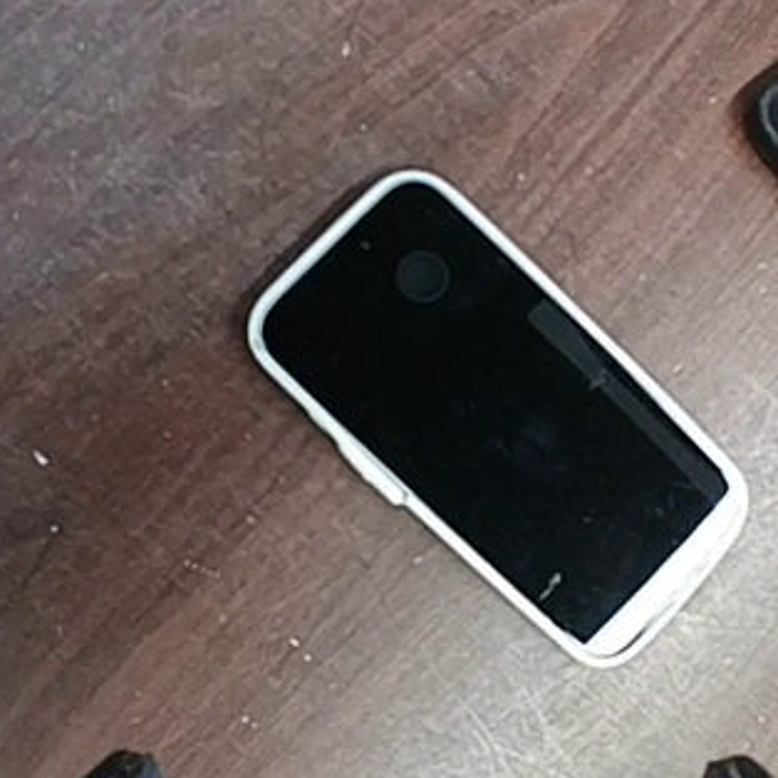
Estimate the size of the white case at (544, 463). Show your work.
Actual size ≈ 15.2 cm
Opposite edges: (315, 242), (684, 598)
Size in the image = √((684 - 315)² + (598 - 242)²) = 513 px
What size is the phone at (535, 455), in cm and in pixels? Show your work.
Actual size ≈ 15.3 cm
Opposite edges: (316, 241), (685, 601)
Size in the image = √((685 - 316)² + (601 - 241)²) = 516 px
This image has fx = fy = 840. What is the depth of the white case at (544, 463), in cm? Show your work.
Depth = focal length × actual size / size in the image = 840 × 15.2 / 513 = 24.9 cm
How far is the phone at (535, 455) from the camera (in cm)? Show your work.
Depth = focal length × actual size / size in the image = 840 × 15.3 / 516 = 24.9 cm
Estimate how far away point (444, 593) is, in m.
0.241
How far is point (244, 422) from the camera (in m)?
0.241
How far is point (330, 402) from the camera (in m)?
0.233
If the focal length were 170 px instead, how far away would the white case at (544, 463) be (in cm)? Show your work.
Depth = focal length × actual size / size in the image = 170 × 15.2 / 513 = 5.0 cm
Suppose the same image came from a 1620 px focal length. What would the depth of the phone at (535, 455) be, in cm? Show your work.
Depth = focal length × actual size / size in the image = 1620 × 15.3 / 516 = 48.0 cm
